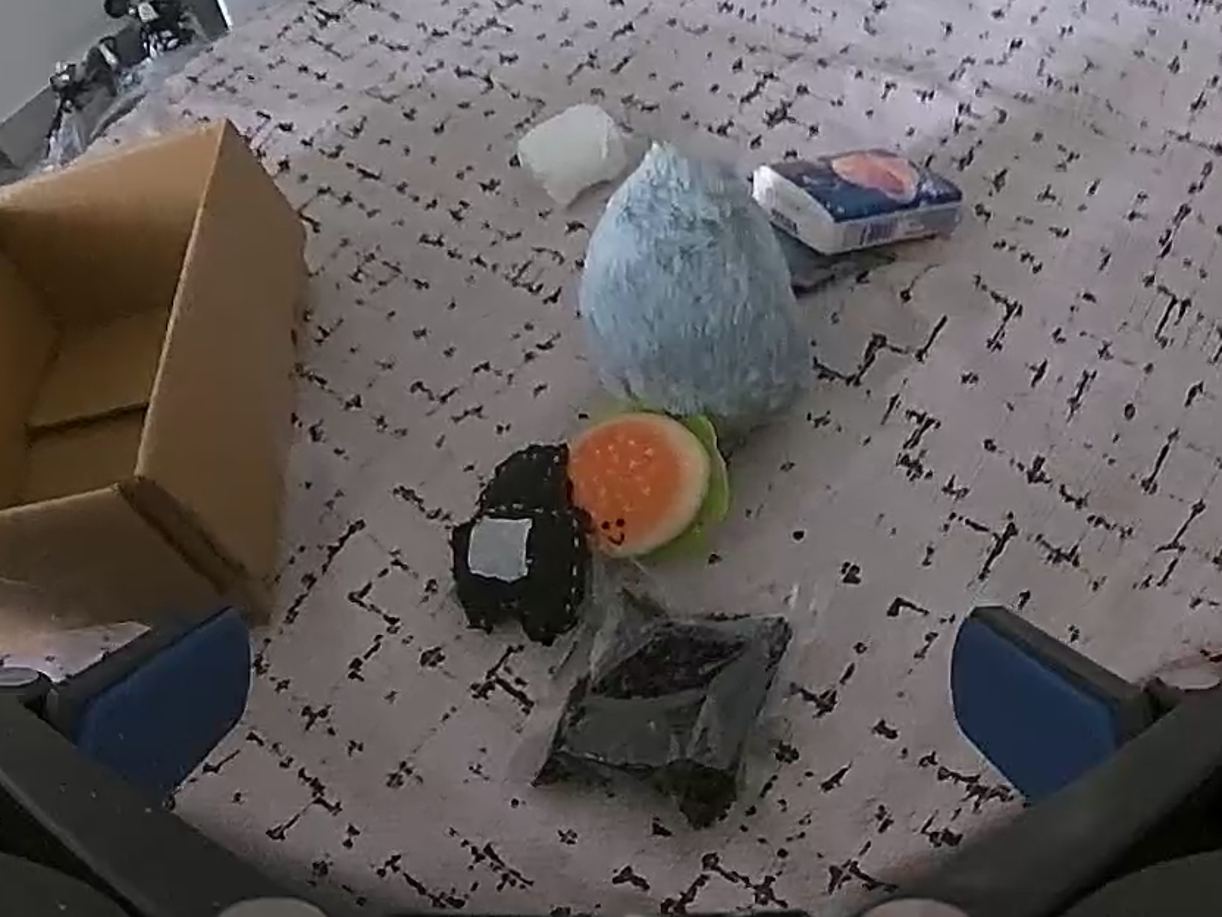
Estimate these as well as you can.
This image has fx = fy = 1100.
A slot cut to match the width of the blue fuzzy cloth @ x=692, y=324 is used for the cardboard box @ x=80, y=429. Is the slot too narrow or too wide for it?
too narrow
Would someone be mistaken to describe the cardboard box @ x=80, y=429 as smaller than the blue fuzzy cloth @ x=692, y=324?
yes
